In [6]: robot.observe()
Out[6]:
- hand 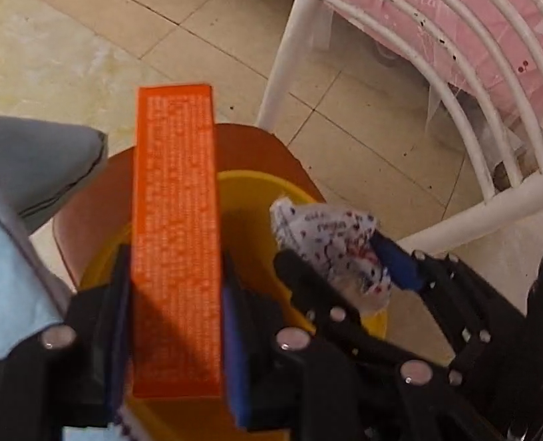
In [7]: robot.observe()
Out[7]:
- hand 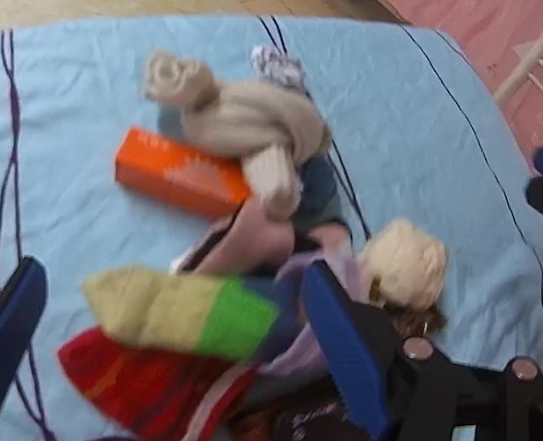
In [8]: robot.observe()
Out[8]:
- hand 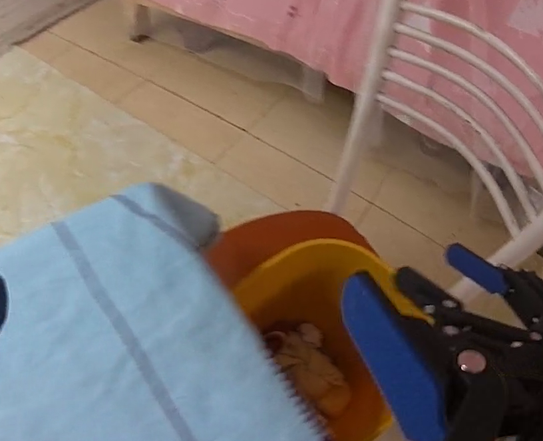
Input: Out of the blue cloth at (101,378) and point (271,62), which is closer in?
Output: the blue cloth at (101,378)
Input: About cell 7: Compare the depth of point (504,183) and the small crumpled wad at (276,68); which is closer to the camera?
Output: the small crumpled wad at (276,68)
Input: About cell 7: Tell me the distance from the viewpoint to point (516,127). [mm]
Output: 1226mm
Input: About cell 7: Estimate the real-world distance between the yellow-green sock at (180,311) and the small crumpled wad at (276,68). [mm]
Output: 183mm
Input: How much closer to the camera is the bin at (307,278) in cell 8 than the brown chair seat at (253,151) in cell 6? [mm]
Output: 91mm
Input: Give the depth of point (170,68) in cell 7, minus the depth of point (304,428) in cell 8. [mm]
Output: -54mm
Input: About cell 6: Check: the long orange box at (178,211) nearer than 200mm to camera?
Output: yes
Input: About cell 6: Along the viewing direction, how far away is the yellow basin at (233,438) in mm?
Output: 270mm
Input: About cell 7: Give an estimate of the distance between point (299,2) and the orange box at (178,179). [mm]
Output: 1665mm
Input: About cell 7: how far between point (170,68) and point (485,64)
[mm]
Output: 1390mm
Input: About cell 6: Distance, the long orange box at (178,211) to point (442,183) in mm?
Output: 1217mm
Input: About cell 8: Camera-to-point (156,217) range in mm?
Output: 318mm
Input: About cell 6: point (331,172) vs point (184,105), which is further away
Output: point (331,172)
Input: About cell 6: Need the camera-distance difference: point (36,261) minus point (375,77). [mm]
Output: -1075mm
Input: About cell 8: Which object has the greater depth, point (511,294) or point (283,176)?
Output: point (283,176)
